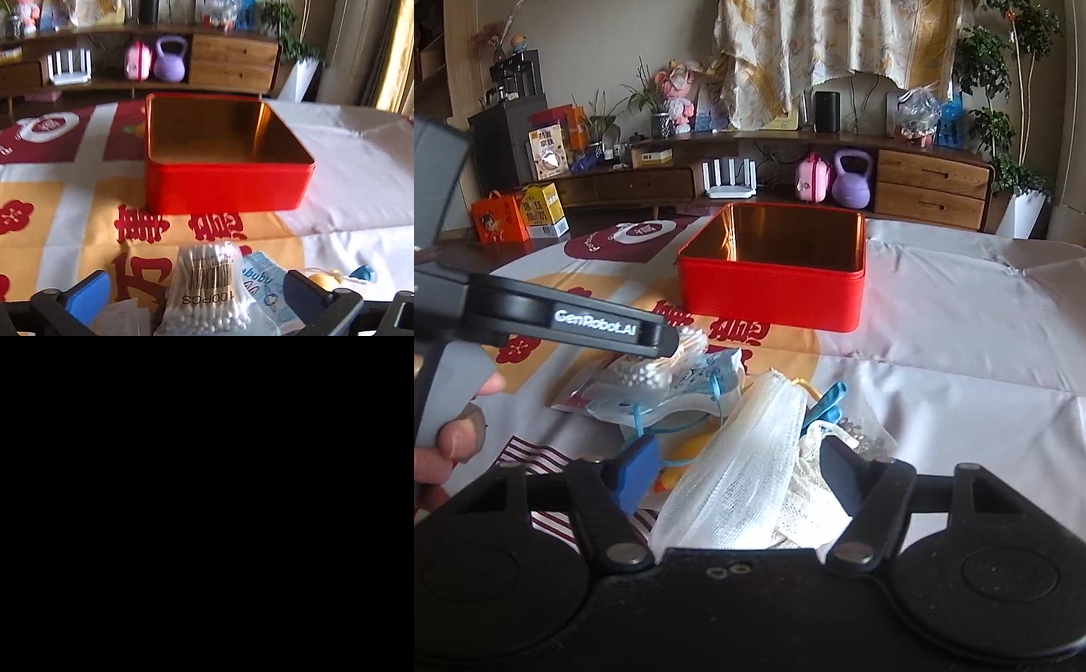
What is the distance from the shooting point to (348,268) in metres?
0.25

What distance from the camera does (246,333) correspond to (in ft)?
0.50

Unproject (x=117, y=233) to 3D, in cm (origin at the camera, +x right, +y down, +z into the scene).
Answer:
(-8.4, 6.0, 26.0)

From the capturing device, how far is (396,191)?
391 millimetres

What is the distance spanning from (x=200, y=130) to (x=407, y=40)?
1.60 m

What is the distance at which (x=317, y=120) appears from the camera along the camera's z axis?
563mm

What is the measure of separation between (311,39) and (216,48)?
0.67 metres

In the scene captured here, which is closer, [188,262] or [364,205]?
[188,262]

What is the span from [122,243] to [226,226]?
0.338 feet

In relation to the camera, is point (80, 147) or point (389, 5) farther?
point (389, 5)

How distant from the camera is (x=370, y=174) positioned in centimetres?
41.8

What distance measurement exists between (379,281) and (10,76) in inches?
69.68

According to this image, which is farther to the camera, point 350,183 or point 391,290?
point 350,183

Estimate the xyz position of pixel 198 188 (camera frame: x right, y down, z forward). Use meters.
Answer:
(-0.009, 0.019, 0.276)

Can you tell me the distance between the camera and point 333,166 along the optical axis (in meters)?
0.42

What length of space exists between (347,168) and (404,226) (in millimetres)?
136

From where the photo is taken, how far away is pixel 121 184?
0.32 meters

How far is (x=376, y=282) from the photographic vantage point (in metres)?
0.24

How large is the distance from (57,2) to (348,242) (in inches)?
73.51

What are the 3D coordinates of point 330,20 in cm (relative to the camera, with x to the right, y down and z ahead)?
(79.5, -97.5, 159.5)

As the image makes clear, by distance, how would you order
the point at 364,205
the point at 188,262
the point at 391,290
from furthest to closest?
the point at 364,205, the point at 391,290, the point at 188,262

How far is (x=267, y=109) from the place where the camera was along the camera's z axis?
417mm

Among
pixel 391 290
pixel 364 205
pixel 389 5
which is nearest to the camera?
pixel 391 290
